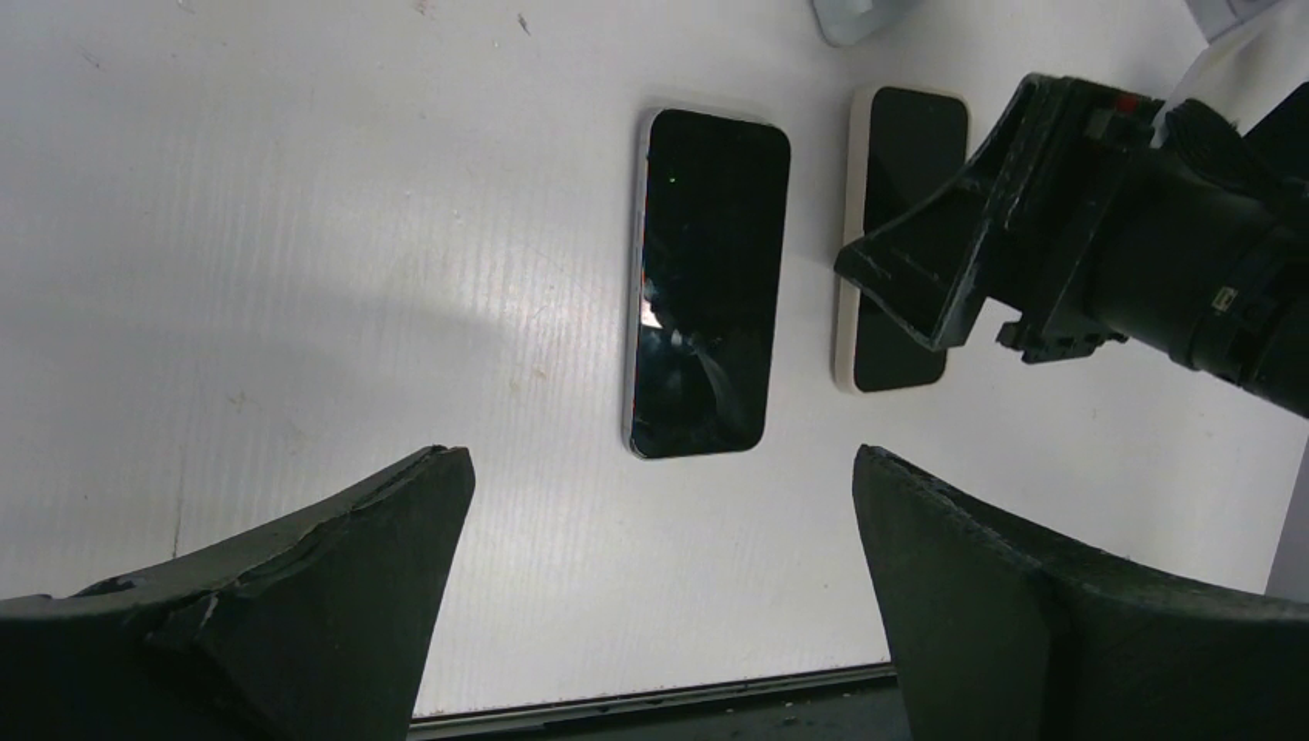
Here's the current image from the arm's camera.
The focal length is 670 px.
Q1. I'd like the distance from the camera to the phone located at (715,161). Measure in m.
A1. approx. 0.277 m

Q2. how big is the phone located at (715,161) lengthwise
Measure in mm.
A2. approx. 142 mm

